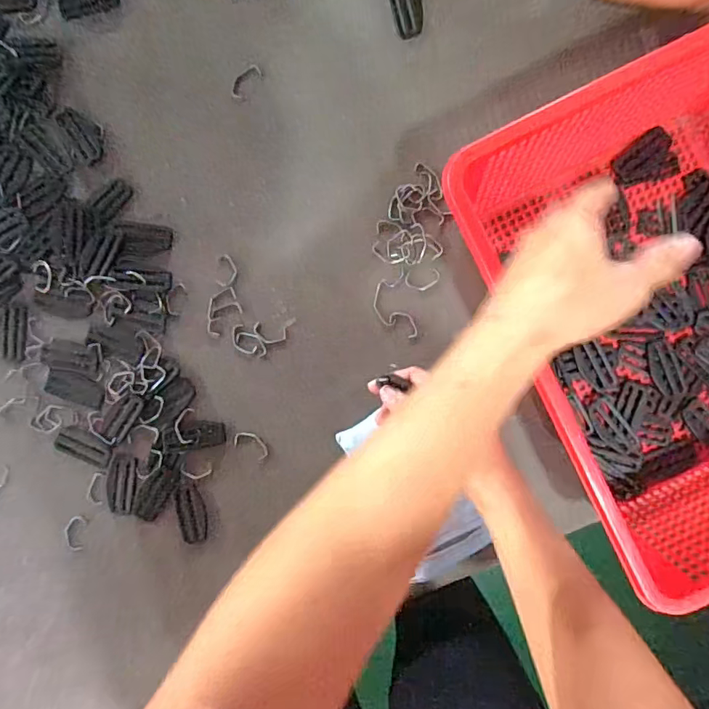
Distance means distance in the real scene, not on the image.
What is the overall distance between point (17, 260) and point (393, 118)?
39.5 cm

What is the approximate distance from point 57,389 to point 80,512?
12.6cm

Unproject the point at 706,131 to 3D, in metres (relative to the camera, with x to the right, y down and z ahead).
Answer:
(0.327, -0.208, 0.451)

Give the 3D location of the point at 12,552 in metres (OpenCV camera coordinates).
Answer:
(-0.341, 0.197, 0.484)

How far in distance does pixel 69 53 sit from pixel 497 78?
429mm

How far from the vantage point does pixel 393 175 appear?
0.48 m

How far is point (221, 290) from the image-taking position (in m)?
0.48

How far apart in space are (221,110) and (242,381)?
271 mm

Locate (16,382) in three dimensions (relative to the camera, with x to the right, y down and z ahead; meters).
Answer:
(-0.341, 0.028, 0.489)

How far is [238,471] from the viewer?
0.49 meters

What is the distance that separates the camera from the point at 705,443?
47.2cm

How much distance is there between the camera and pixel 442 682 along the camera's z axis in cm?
48.4

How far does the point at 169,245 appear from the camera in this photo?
482mm

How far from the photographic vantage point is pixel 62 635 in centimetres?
49.1

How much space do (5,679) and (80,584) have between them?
0.395 ft

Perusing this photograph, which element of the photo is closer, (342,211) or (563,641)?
(563,641)

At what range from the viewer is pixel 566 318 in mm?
220

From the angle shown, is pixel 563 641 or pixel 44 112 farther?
pixel 44 112

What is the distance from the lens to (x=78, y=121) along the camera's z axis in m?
0.49

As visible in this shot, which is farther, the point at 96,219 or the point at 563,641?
the point at 96,219

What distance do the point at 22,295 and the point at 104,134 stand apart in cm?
18.1
